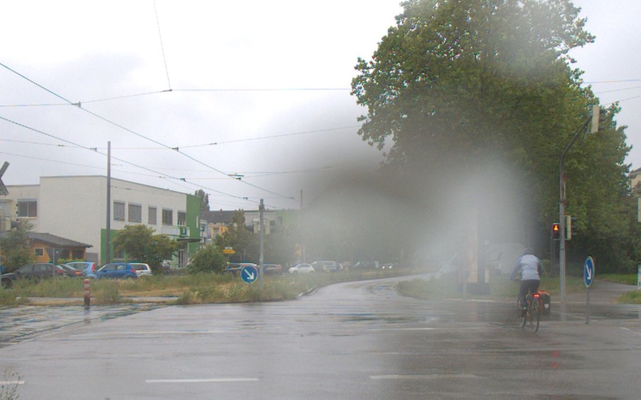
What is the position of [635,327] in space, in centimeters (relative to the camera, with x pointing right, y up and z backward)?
(666, -258, -1956)

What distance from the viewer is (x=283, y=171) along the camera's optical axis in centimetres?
3218

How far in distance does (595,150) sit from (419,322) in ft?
98.8

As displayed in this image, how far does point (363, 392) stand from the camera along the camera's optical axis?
10.4 metres

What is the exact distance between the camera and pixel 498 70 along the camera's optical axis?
46.2 metres

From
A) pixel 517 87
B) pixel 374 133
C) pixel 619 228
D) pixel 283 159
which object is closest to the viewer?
pixel 283 159

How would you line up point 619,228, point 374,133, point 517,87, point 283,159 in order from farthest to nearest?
1. point 619,228
2. point 374,133
3. point 517,87
4. point 283,159

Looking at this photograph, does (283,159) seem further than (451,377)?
Yes

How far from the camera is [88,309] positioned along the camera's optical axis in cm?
2948

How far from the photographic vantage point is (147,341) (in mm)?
16319

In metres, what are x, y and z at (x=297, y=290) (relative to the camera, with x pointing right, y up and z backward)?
(-1.00, -3.73, -39.36)

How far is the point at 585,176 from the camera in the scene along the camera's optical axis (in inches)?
1987

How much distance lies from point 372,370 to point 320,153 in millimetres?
19899

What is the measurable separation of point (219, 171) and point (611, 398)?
2300 cm

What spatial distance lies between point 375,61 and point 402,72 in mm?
2994

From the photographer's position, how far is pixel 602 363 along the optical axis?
13760mm

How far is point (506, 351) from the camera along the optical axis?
1507cm

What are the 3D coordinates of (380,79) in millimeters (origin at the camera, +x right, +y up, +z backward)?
(3202, 6171, -49699)

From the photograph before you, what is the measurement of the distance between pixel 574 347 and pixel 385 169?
37.3m

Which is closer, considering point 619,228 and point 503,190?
point 503,190

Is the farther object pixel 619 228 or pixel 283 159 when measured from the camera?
pixel 619 228

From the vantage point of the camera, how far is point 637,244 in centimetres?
7644

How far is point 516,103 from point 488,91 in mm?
1767
